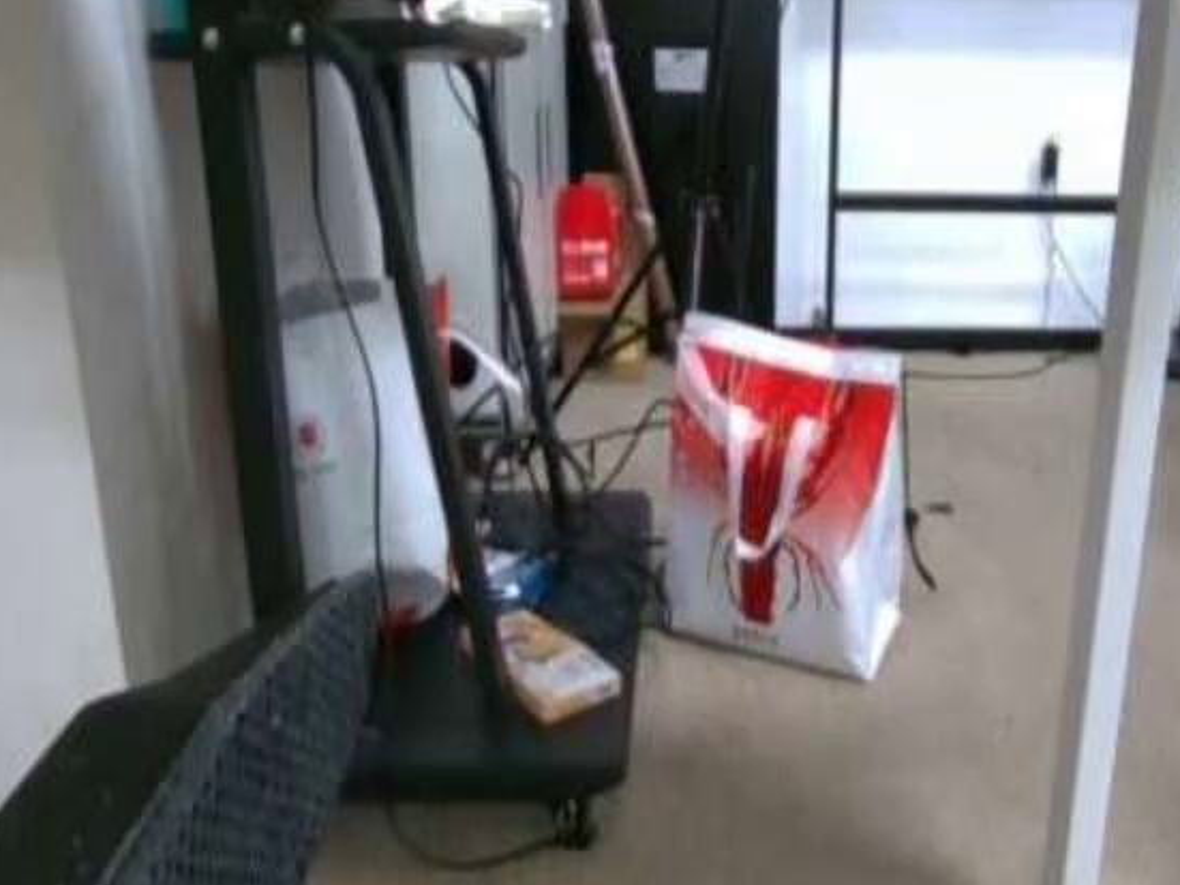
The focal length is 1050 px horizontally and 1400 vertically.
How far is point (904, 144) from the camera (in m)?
2.851
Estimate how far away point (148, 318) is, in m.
0.939
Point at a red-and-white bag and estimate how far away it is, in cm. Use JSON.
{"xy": [789, 491], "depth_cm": 127.0}
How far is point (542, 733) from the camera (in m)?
1.039
